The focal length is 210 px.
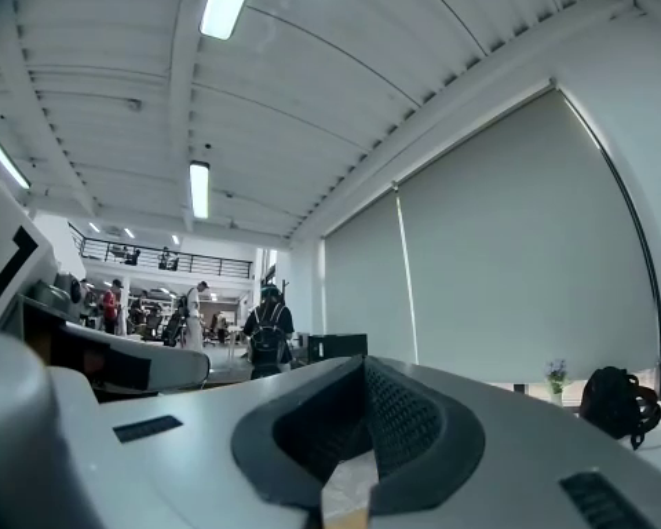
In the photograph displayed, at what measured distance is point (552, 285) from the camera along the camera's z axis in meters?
0.79

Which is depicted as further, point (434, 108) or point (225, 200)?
point (225, 200)

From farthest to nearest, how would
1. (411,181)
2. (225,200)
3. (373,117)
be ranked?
(225,200), (411,181), (373,117)

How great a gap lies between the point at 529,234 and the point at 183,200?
365.5 centimetres

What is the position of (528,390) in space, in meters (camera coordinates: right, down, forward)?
(1.225, 0.842, 0.861)

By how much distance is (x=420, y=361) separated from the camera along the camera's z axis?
158.2 centimetres

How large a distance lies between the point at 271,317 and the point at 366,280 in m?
1.10

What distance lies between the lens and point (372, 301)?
2.24 metres

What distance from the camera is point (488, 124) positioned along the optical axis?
1.16 m

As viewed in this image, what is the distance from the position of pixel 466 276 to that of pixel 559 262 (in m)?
0.64

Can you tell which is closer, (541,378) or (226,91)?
(541,378)

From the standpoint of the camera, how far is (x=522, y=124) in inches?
36.51

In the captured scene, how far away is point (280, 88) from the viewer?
4.492 ft

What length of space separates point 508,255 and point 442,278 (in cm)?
54.4

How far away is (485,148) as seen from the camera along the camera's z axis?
1204 mm

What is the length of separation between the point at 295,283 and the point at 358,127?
9.276ft

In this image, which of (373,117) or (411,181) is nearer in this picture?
(373,117)

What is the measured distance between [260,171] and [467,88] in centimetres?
223.9

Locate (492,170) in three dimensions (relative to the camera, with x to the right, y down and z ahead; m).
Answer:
(1.157, -0.700, 1.162)

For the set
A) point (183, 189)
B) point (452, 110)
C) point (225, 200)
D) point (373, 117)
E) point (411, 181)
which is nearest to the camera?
point (452, 110)

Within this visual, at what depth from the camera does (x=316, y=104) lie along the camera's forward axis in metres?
1.52

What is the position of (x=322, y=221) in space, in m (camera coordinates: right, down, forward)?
(-0.121, -0.648, 3.115)

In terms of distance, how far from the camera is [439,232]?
1557mm
